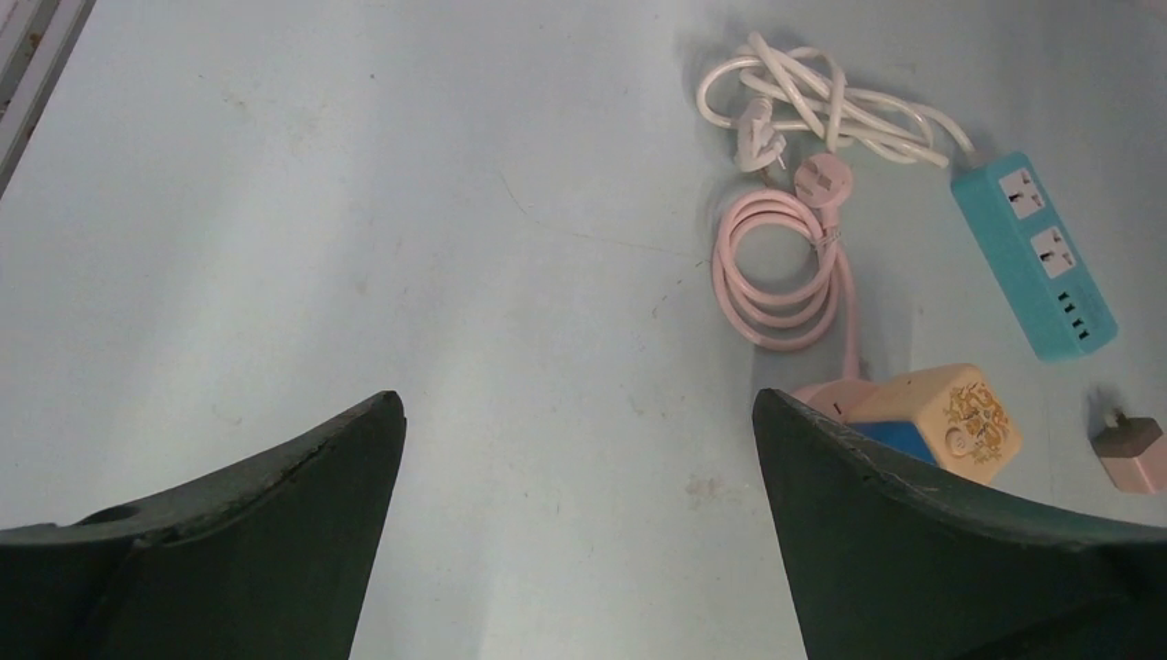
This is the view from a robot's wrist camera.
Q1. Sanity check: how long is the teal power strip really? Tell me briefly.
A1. Approximately 15.5 centimetres.

